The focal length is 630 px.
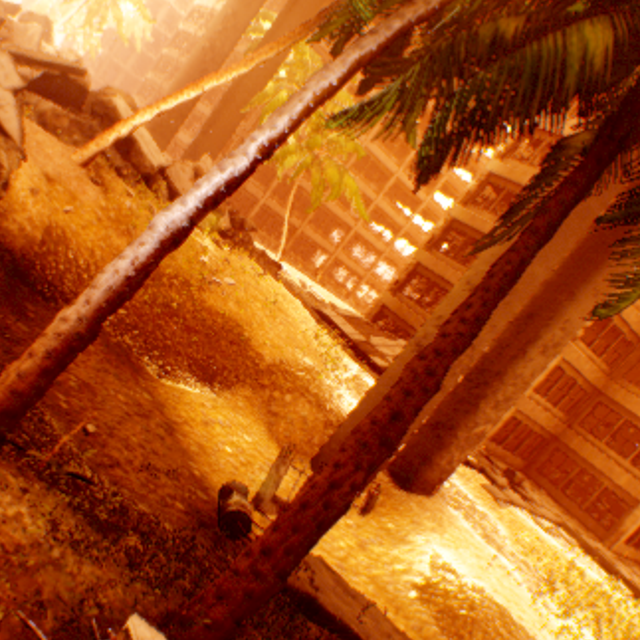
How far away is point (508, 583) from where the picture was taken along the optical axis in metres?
16.8

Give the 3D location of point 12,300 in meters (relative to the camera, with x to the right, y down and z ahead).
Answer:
(-6.36, -0.40, 12.31)

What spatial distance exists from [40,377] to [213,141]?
105ft

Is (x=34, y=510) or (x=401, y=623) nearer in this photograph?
(x=34, y=510)

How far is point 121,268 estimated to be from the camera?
6.43 m

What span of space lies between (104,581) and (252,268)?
19818 millimetres

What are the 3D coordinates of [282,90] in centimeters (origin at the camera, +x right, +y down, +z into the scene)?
(-228, -1243, 3473)

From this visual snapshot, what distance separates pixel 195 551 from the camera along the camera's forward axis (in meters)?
8.86

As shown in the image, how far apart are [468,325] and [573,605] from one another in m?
14.5

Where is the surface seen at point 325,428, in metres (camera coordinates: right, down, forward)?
(0.05, 3.37, 19.58)

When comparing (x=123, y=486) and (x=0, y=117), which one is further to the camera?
(x=0, y=117)

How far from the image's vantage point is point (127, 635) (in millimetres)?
4505

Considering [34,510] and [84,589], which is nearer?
[84,589]

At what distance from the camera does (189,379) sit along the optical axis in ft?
57.3

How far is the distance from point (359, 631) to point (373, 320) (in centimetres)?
2828

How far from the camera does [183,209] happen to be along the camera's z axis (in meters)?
6.69

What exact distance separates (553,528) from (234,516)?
61.8 feet

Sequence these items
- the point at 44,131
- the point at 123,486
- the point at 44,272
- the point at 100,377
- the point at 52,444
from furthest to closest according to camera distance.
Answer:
the point at 44,131, the point at 44,272, the point at 100,377, the point at 123,486, the point at 52,444

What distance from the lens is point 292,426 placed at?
1913 centimetres

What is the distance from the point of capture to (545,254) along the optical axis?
16.7 metres

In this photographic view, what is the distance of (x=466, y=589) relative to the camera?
14525mm

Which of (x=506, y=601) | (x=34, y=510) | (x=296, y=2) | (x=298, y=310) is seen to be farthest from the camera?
(x=296, y=2)

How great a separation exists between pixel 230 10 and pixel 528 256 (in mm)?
30804
